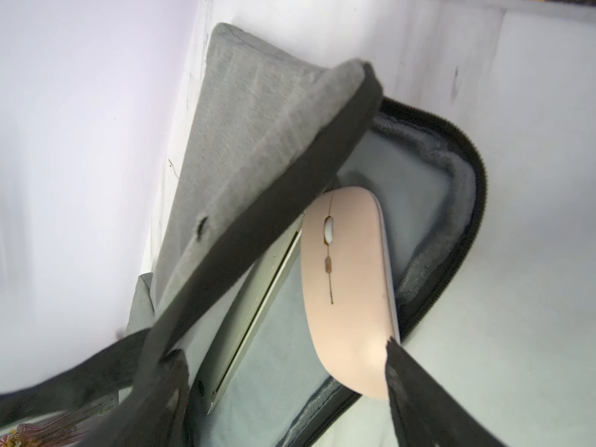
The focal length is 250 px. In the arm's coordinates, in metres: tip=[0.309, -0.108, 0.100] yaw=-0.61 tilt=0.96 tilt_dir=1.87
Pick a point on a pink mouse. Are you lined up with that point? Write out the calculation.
Pink mouse: pixel (350, 287)
Going straight down, the gripper lands at: (360, 330)
Offset right in the picture ≈ -0.006 m
Offset up in the picture ≈ 0.020 m
Picture right, in the arm's axes = (cos(yaw), sin(yaw)) = (cos(-0.61), sin(-0.61)) = (0.820, -0.573)
Picture up, in the arm's axes = (-sin(yaw), cos(yaw)) = (0.573, 0.820)
Move = offset right × picture right + offset up × picture up = -0.006 × (0.820, -0.573) + 0.020 × (0.573, 0.820) = (0.007, 0.020) m
Goal = tip + move = (0.309, -0.108) + (0.007, 0.020) = (0.316, -0.088) m
Length of the move = √(0.007² + 0.020²) = 0.021 m
Lined up (within 0.02 m)? 0.021 ≥ 0.02, so no
